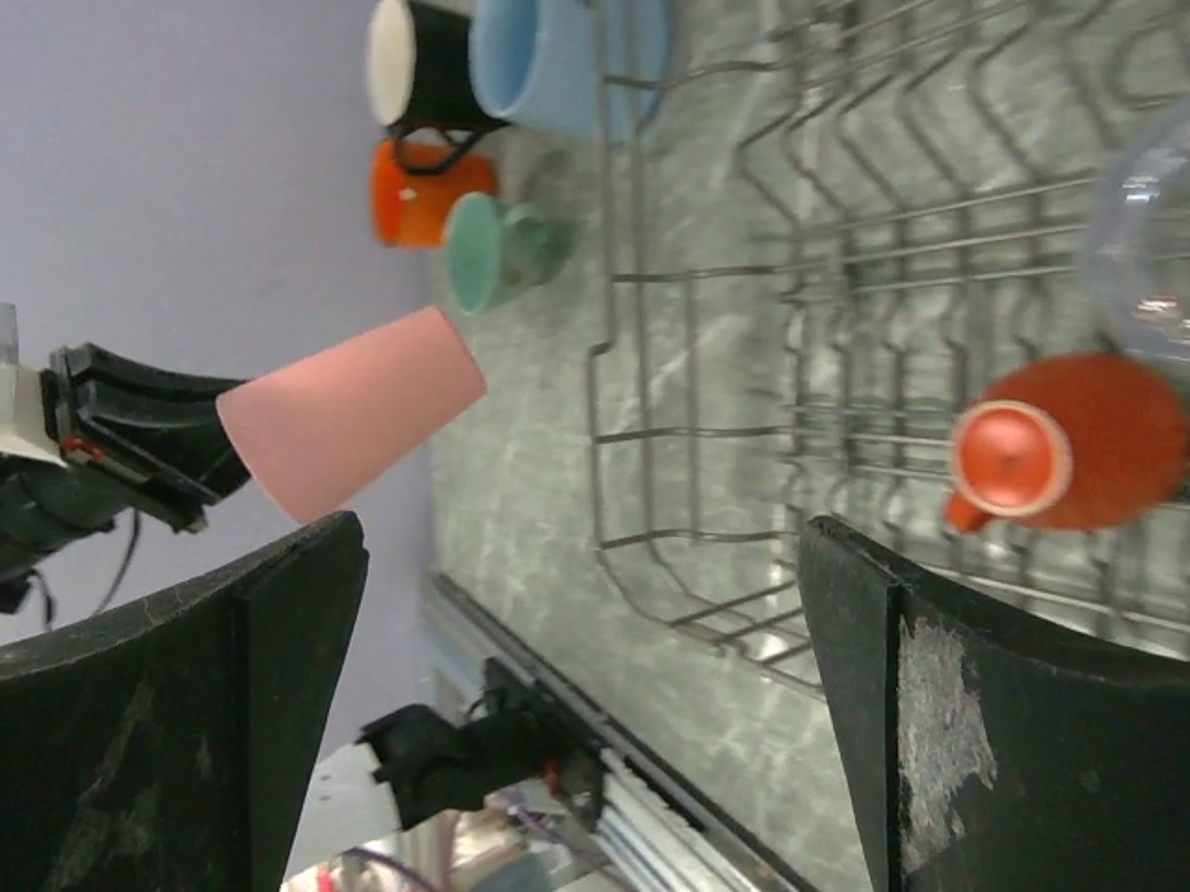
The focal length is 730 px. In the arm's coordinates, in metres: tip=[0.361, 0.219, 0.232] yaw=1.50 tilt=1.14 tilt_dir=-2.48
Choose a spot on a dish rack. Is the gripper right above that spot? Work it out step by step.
Dish rack: at (936, 138)
Where the gripper would land: (994, 456)
Error right in the image: about -0.067 m
Error up in the image: about 0.123 m
Image right, in the arm's axes = (cos(yaw), sin(yaw)) = (cos(1.50), sin(1.50)) = (0.071, 0.997)
Image up, in the arm's axes = (-sin(yaw), cos(yaw)) = (-0.997, 0.071)
Move = error right * image right + error up * image up = -0.067 * (0.071, 0.997) + 0.123 * (-0.997, 0.071) = (-0.127, -0.058) m
Goal = tip + move = (0.361, 0.219) + (-0.127, -0.058) = (0.234, 0.161) m
Length of the move = sqrt((-0.127)^2 + (-0.058)^2) = 0.140 m
Lined up (within 0.02 m)? 0.140 >= 0.02, so no
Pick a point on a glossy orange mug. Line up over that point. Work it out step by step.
Glossy orange mug: at (1071, 445)
Where the gripper would land: (994, 456)
Error right in the image: about 0.022 m
Error up in the image: about 0.006 m
Image right, in the arm's axes = (cos(yaw), sin(yaw)) = (cos(1.50), sin(1.50)) = (0.071, 0.997)
Image up, in the arm's axes = (-sin(yaw), cos(yaw)) = (-0.997, 0.071)
Move = error right * image right + error up * image up = 0.022 * (0.071, 0.997) + 0.006 * (-0.997, 0.071) = (-0.004, 0.022) m
Goal = tip + move = (0.361, 0.219) + (-0.004, 0.022) = (0.357, 0.241) m
Length of the move = sqrt((-0.004)^2 + 0.022^2) = 0.022 m
Lined up already (within 0.02 m)? 0.022 >= 0.02, so no
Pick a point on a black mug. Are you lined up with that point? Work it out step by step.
Black mug: at (419, 73)
Where the gripper would land: (994, 456)
Error right in the image: about -0.377 m
Error up in the image: about 0.214 m
Image right, in the arm's axes = (cos(yaw), sin(yaw)) = (cos(1.50), sin(1.50)) = (0.071, 0.997)
Image up, in the arm's axes = (-sin(yaw), cos(yaw)) = (-0.997, 0.071)
Move = error right * image right + error up * image up = -0.377 * (0.071, 0.997) + 0.214 * (-0.997, 0.071) = (-0.240, -0.361) m
Goal = tip + move = (0.361, 0.219) + (-0.240, -0.361) = (0.121, -0.142) m
Length of the move = sqrt((-0.240)^2 + (-0.361)^2) = 0.433 m
Lined up (within 0.02 m)? 0.433 >= 0.02, so no
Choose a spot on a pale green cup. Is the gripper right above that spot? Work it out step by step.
Pale green cup: at (502, 249)
Where the gripper would land: (994, 456)
Error right in the image: about -0.361 m
Error up in the image: about 0.100 m
Image right, in the arm's axes = (cos(yaw), sin(yaw)) = (cos(1.50), sin(1.50)) = (0.071, 0.997)
Image up, in the arm's axes = (-sin(yaw), cos(yaw)) = (-0.997, 0.071)
Move = error right * image right + error up * image up = -0.361 * (0.071, 0.997) + 0.100 * (-0.997, 0.071) = (-0.125, -0.353) m
Goal = tip + move = (0.361, 0.219) + (-0.125, -0.353) = (0.236, -0.134) m
Length of the move = sqrt((-0.125)^2 + (-0.353)^2) = 0.374 m
Lined up (within 0.02 m)? 0.374 >= 0.02, so no
